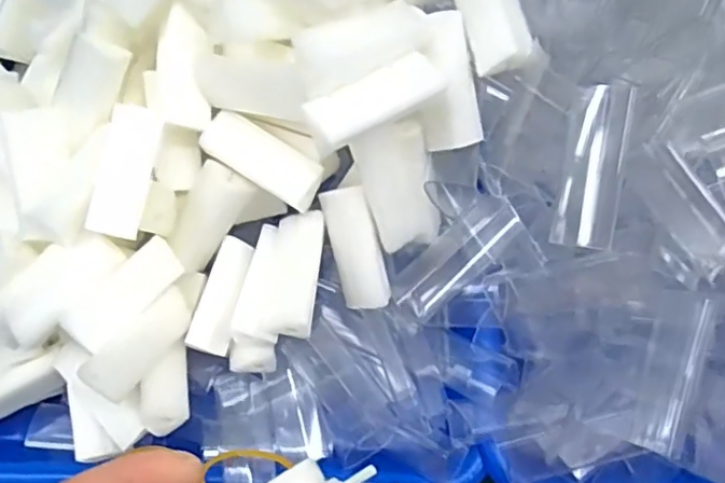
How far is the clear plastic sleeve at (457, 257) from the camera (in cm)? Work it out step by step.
Opposite edges: (404, 309), (510, 205)
Physical size: about 5.8 cm
Apparent size = sqrt((510 - 404)^2 + (309 - 205)^2) = 148 px
Focal length: about 650 px
Depth = focal length * physical size / apparent size = 650 * 5.8 / 148 = 25.5 cm
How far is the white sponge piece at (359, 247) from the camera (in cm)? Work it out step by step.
Opposite edges: (340, 187), (371, 309)
Physical size: about 4.7 cm
Apparent size = sqrt((371 - 340)^2 + (309 - 187)^2) = 126 px
Depth = focal length * physical size / apparent size = 650 * 4.7 / 126 = 24.2 cm
